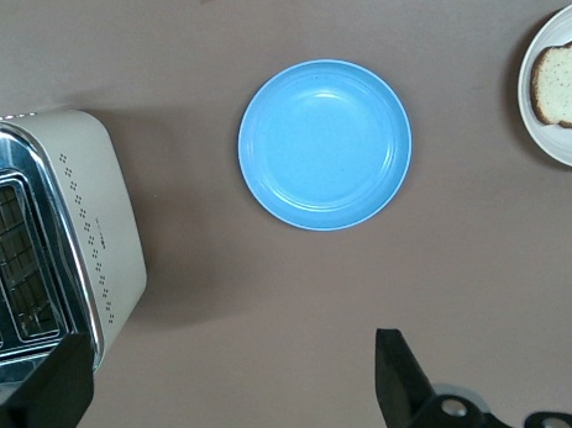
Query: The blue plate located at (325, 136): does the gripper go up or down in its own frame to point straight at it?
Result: up
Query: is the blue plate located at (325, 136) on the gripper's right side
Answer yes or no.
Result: yes
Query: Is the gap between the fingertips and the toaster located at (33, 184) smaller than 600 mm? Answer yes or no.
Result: yes
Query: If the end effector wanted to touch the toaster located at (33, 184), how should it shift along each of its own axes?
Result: 184 mm left, 21 mm up, 236 mm forward
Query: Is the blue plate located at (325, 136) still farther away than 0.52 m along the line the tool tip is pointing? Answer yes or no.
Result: no
